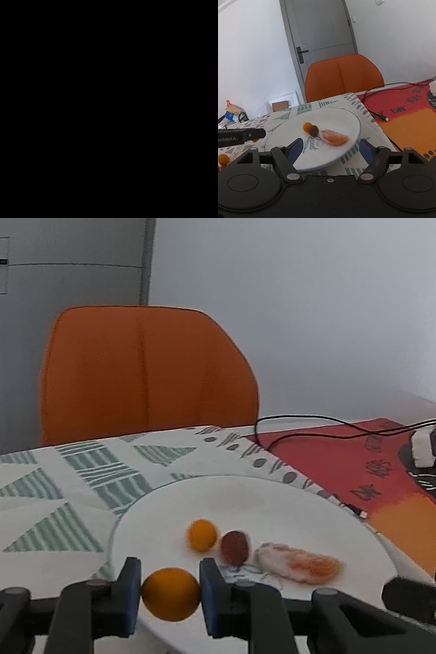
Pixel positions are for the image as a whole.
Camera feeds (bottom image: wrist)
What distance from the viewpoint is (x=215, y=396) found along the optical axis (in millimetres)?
796

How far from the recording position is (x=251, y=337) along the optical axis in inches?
46.11

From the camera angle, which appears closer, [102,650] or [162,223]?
[102,650]

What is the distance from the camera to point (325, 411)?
38.79 inches

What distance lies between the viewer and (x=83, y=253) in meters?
1.374

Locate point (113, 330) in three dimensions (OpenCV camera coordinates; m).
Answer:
(-0.198, -0.209, 0.688)

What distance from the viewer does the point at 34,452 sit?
39.6 centimetres

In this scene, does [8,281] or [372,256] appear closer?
[372,256]

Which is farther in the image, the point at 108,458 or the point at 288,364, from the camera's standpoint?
the point at 288,364

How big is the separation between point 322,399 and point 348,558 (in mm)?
758

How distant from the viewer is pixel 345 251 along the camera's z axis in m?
0.840

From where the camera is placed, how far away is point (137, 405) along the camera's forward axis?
728 millimetres

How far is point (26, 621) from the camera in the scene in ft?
0.252

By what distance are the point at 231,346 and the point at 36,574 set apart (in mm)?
672

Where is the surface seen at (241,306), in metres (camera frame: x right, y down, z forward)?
(0.082, -0.429, 1.185)

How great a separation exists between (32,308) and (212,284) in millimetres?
731

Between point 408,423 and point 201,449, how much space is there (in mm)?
566
